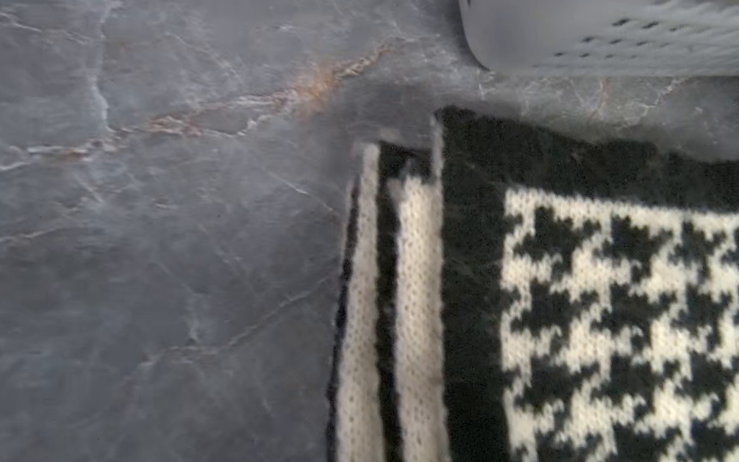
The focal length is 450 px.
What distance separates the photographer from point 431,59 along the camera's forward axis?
0.571ft

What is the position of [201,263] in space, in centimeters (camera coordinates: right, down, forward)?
(-4.8, 0.9, 14.5)

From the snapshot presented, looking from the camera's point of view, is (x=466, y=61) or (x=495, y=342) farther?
(x=466, y=61)

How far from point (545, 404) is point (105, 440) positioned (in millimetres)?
120

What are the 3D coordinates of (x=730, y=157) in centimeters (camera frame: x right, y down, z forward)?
(17.8, -3.4, 20.1)

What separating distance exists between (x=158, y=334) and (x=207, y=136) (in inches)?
2.26

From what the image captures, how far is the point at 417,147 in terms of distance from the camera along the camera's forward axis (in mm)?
166

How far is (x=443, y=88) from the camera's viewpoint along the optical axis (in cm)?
17.3

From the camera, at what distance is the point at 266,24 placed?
16.3 cm

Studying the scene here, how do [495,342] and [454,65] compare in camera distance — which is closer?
[495,342]

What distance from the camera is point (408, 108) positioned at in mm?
168

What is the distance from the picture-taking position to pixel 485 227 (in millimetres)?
128

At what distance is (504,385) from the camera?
0.397 ft

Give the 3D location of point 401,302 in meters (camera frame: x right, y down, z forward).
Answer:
(0.010, 0.019, 0.127)

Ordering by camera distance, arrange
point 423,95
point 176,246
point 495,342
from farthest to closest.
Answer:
point 423,95 → point 176,246 → point 495,342

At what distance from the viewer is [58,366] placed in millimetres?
133

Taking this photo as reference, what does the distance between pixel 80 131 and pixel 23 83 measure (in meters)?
0.019

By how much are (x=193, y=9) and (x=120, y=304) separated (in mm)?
90

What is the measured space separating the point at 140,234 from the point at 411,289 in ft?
0.264

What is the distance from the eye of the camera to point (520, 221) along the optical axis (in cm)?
13.0

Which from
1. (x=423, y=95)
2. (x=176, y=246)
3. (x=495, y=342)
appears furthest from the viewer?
(x=423, y=95)

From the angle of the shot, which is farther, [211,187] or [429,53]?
[429,53]

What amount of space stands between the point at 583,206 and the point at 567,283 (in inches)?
0.93
